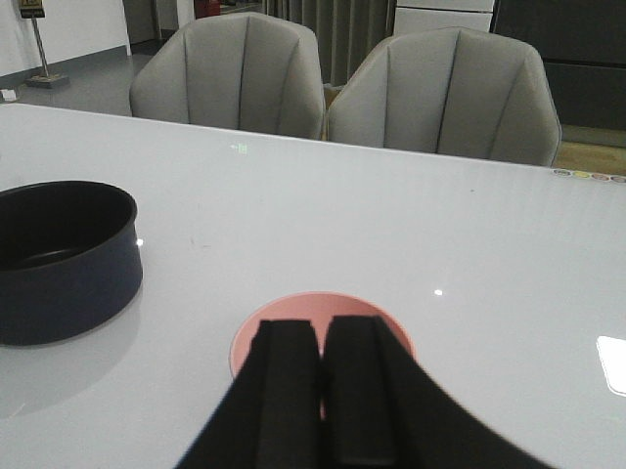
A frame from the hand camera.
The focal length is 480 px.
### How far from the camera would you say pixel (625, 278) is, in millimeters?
About 538 millimeters.

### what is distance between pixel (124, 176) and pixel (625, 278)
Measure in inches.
About 26.8 inches.

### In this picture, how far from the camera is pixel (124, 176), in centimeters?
About 74.5 centimeters.

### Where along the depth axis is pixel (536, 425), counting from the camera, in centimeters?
About 36.9 centimeters.

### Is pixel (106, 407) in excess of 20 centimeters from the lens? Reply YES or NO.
YES.

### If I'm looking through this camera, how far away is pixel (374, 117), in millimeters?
About 1094 millimeters.

